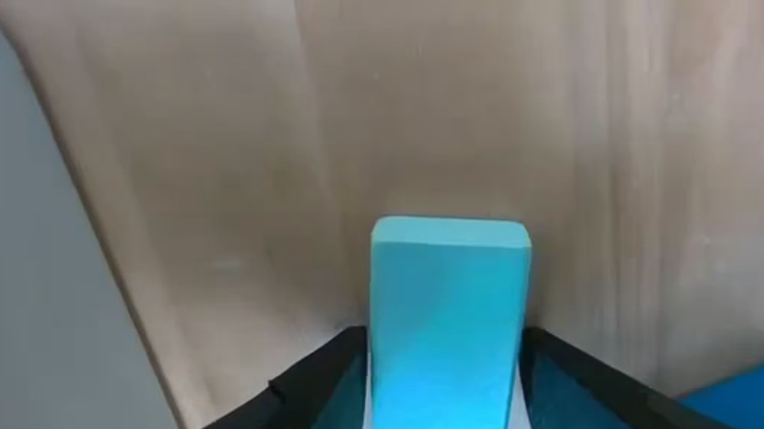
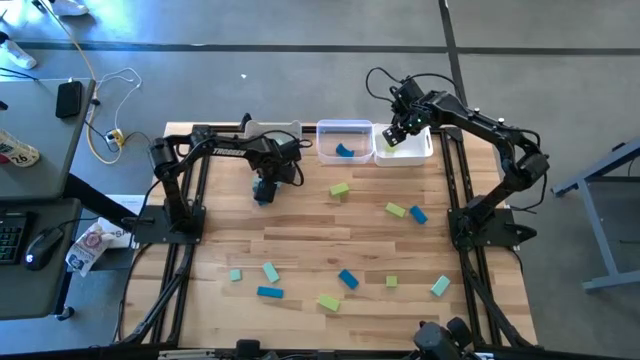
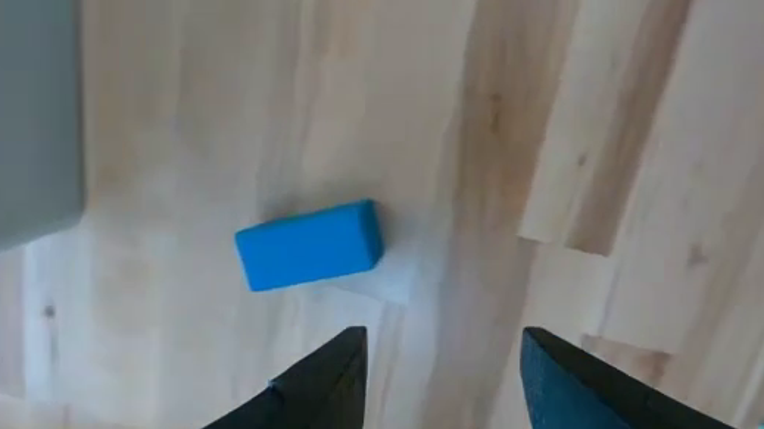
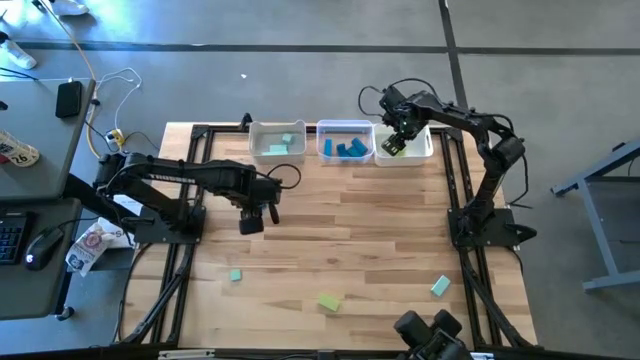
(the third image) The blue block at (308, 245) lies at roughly 20.8 cm from the camera.
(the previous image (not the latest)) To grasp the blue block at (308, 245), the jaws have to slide left.
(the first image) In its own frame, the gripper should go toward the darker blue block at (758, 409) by 6.3 cm to the right and 0.5 cm down.
